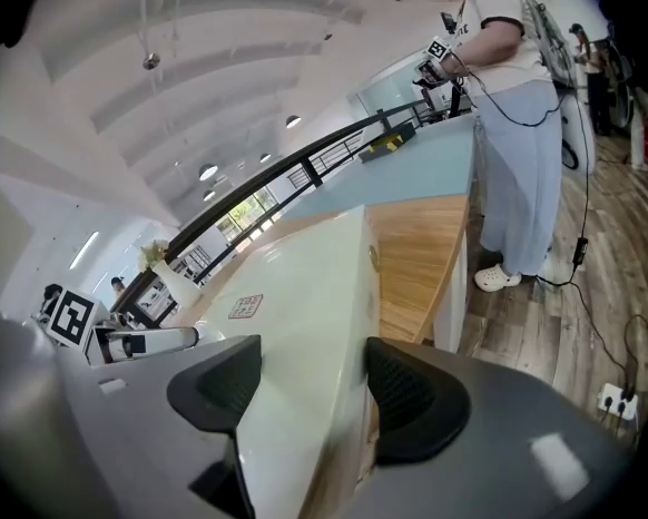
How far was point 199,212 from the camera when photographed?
20.233ft

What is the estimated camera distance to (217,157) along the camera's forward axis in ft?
14.925

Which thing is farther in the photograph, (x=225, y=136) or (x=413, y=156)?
(x=225, y=136)

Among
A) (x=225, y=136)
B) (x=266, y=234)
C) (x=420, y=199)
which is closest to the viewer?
(x=420, y=199)

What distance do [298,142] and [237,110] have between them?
3068 millimetres

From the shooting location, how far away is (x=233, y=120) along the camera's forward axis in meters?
3.687

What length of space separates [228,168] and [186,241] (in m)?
6.703

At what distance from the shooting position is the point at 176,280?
49.7 cm

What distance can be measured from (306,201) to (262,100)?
18.793 feet

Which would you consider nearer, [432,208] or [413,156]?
[432,208]

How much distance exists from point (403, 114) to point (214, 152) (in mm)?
6160

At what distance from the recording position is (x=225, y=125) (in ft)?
11.822

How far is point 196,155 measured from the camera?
3692 millimetres

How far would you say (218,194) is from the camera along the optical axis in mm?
5986

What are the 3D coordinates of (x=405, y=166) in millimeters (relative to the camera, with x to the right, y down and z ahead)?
(249, -276, 442)

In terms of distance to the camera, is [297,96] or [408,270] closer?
[408,270]

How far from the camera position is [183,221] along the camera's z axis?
18.453 feet

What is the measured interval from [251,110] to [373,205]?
20.069 ft

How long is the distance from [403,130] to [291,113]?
6.651 m

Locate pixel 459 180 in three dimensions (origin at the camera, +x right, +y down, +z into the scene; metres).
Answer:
(0.242, -0.136, 0.240)

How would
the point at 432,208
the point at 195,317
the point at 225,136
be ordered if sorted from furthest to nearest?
1. the point at 225,136
2. the point at 195,317
3. the point at 432,208

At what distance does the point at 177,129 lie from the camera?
245.0cm

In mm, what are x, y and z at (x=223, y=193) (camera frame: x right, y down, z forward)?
(-4278, -2829, 6156)
